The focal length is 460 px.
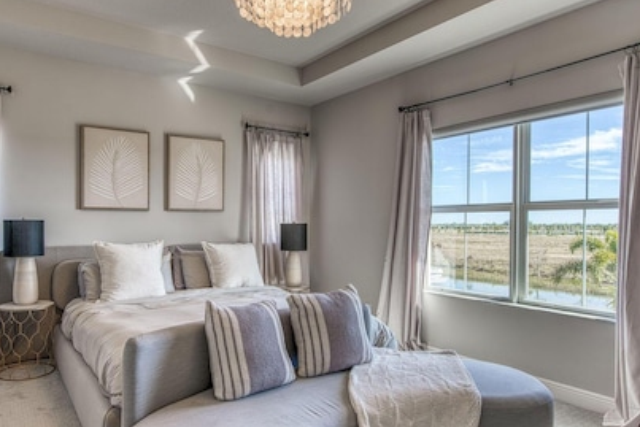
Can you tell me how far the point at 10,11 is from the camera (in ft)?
9.92

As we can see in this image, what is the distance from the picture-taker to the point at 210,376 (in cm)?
214

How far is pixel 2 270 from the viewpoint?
11.0 ft

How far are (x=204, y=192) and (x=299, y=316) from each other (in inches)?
98.1

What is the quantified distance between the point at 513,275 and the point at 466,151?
1.10 m

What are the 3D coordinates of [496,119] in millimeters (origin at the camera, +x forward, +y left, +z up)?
(3813, -1322, 719)

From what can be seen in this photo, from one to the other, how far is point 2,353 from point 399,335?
11.0 feet

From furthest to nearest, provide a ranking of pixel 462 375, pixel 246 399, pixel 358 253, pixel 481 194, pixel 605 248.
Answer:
pixel 358 253 > pixel 481 194 > pixel 605 248 > pixel 462 375 > pixel 246 399

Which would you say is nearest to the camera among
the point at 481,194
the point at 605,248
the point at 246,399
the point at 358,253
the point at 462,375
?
the point at 246,399

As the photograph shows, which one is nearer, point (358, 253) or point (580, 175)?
point (580, 175)

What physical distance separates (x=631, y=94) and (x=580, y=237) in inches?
37.8

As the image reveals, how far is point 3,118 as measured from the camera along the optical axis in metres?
3.41

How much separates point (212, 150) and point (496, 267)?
2788 millimetres

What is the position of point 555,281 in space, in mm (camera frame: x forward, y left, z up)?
(3571, -1640, -491)

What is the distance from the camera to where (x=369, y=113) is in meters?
4.78

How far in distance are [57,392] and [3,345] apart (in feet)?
2.85

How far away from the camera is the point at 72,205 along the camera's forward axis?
12.3 feet

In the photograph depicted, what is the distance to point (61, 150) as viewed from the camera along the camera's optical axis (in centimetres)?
369

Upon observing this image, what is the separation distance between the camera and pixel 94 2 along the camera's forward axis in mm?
3194

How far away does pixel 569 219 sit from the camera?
3.51 m

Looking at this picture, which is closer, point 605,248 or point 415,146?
point 605,248

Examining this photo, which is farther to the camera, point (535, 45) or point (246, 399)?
point (535, 45)

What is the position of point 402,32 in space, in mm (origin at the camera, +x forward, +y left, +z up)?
(3716, -607, 1394)
